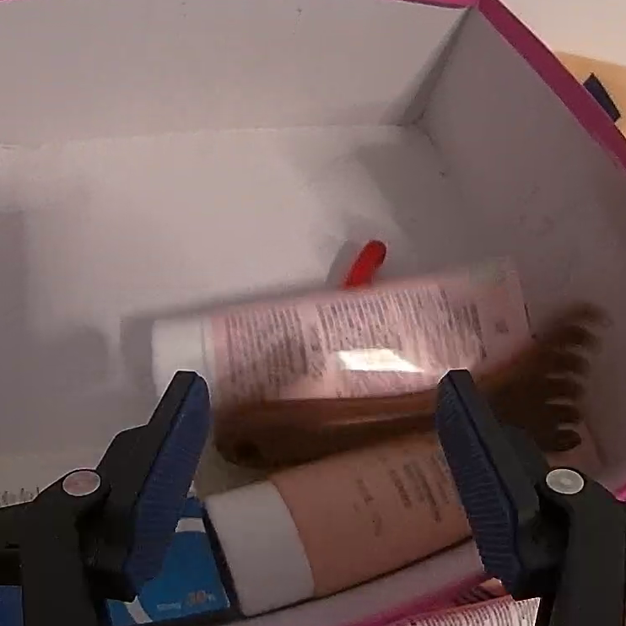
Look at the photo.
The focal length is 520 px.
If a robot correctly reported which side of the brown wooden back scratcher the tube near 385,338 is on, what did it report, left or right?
right
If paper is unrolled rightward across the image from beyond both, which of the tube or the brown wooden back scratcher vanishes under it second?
the tube
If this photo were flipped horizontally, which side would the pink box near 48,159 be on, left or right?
right
